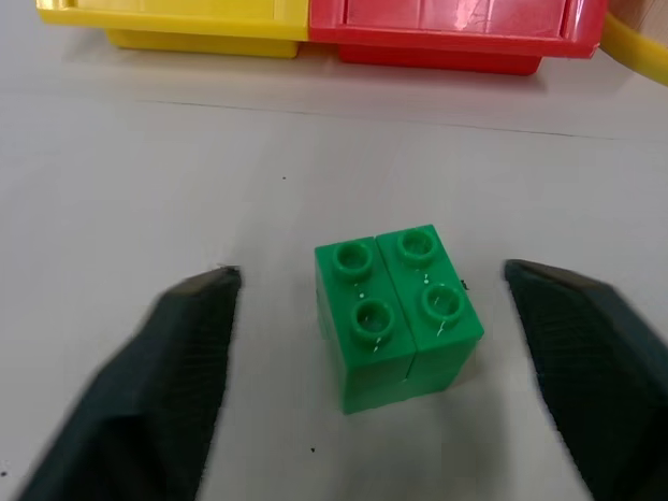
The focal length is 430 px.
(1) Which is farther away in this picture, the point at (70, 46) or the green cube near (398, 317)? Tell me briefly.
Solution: Probably the point at (70, 46).
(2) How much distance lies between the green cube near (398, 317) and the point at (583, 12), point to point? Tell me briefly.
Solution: ~16.4 centimeters
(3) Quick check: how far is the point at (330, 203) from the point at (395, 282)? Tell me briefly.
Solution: 7.2 centimeters or so.
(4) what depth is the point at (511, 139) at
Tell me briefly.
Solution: Roughly 19.8 centimeters.
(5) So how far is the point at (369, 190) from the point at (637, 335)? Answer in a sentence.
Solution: The distance is about 12.1 centimeters.
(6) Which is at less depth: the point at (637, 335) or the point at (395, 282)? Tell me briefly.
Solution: The point at (637, 335).
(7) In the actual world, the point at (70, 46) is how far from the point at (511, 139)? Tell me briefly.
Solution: Roughly 25.2 centimeters.
